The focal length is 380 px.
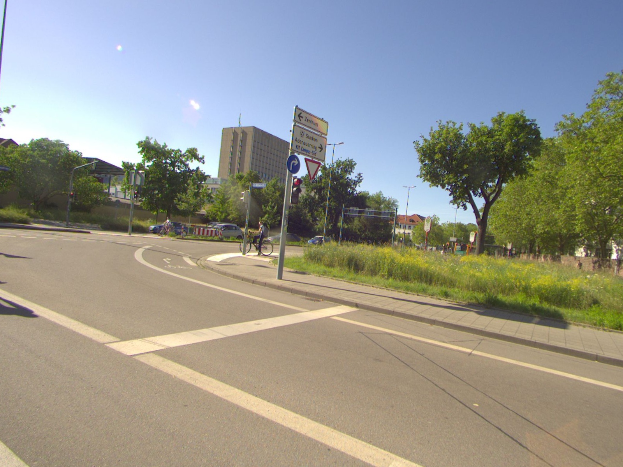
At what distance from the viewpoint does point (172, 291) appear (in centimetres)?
872

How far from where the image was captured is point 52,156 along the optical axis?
132ft

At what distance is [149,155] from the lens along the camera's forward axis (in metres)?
53.4

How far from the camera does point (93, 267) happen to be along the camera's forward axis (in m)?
10.9

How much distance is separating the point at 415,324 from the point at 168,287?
5.84 metres

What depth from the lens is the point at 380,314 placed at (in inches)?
362

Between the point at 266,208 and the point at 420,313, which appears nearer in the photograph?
the point at 420,313

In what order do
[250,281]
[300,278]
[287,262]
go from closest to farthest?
1. [250,281]
2. [300,278]
3. [287,262]

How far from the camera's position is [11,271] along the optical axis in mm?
8768

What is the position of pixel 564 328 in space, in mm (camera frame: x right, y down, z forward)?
(6133, 2208, 9060)

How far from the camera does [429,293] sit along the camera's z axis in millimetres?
11770

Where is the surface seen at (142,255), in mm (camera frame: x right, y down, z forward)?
(-6639, 842, 15342)

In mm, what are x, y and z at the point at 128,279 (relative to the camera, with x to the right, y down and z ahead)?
(-4553, 1110, 9712)

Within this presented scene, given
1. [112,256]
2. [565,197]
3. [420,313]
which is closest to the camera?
[420,313]

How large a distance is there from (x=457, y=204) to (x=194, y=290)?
20.2m

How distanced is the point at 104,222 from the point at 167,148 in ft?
41.8

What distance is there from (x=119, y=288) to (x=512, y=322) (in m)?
8.98

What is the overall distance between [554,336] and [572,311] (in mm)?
3108

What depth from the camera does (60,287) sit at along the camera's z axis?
7771mm

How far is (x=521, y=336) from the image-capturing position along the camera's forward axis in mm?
7808

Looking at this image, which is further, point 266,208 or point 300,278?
point 266,208

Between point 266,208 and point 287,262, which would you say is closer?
point 287,262

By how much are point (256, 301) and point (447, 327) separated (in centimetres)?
431
